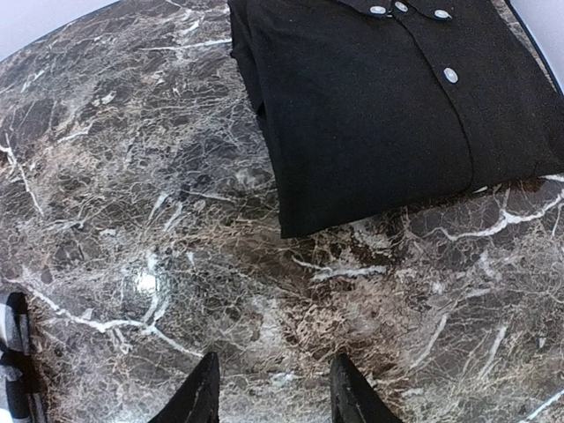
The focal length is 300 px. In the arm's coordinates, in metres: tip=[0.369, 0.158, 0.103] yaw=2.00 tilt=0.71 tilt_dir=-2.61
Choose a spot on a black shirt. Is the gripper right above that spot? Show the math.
Black shirt: pixel (388, 115)
Spot straight below the gripper: (289, 330)
Gap right in the image ≈ 0.063 m
Gap up in the image ≈ 0.124 m
Image right, in the arm's axes = (cos(yaw), sin(yaw)) = (cos(2.00), sin(2.00)) = (-0.416, 0.909)
Image up, in the arm's axes = (-sin(yaw), cos(yaw)) = (-0.909, -0.416)
Move = gap right × image right + gap up × image up = 0.063 × (-0.416, 0.909) + 0.124 × (-0.909, -0.416) = (-0.139, 0.006) m
Target = tip + move = (0.369, 0.158) + (-0.139, 0.006) = (0.230, 0.164) m
Distance to move = √((-0.139)² + 0.006²) = 0.139 m
Lined up (within 0.02 m)? 0.139 ≥ 0.02, so no
